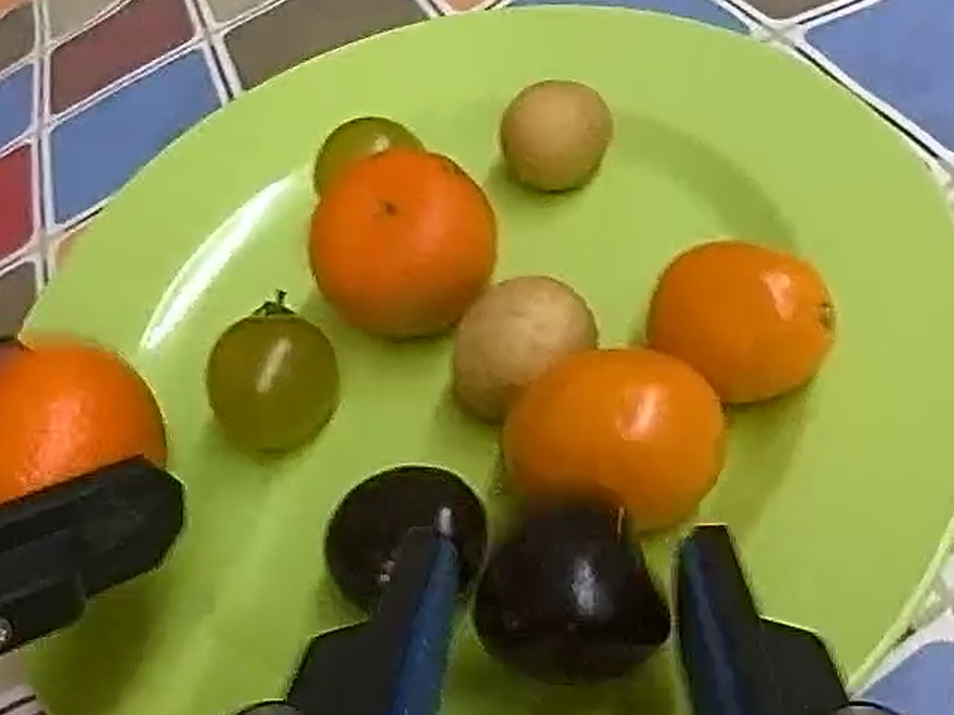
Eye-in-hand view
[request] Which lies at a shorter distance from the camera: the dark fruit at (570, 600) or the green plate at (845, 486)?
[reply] the dark fruit
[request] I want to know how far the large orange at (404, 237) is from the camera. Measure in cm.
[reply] ~19 cm
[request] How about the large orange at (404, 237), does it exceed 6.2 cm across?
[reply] no
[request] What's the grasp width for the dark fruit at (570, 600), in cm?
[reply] ~3 cm
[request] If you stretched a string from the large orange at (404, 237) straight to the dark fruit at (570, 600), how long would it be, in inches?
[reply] ~3 in
